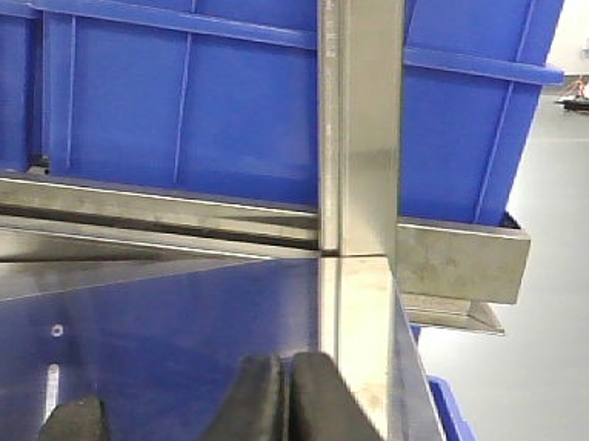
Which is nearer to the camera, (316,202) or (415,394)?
(415,394)

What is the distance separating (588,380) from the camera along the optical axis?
2120 millimetres

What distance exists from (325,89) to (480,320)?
31.8cm

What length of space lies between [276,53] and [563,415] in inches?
63.41

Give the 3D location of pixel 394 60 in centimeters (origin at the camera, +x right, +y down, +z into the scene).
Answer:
(7.7, -12.3, 58.9)

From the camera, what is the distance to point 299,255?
2.210 ft

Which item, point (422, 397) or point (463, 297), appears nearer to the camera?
point (422, 397)

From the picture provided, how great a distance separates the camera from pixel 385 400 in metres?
0.42

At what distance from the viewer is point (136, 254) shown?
653mm

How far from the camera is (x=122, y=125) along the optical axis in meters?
0.70

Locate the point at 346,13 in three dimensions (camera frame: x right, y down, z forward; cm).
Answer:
(3.9, -15.7, 57.6)

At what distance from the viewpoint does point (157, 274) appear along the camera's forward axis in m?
0.60

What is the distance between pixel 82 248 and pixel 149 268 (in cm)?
7.1

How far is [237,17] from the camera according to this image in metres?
0.67

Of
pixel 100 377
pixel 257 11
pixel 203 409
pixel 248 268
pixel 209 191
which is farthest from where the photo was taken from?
pixel 209 191

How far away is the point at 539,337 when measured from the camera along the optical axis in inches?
91.98

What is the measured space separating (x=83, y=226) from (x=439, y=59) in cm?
34.7

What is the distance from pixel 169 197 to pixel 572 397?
1681mm

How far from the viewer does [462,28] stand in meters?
0.69

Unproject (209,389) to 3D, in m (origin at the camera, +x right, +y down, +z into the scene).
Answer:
(-0.048, 0.097, 0.436)

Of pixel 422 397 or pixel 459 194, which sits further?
pixel 459 194

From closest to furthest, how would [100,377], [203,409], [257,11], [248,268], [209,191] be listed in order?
[203,409], [100,377], [248,268], [257,11], [209,191]

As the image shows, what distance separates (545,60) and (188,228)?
14.06 inches
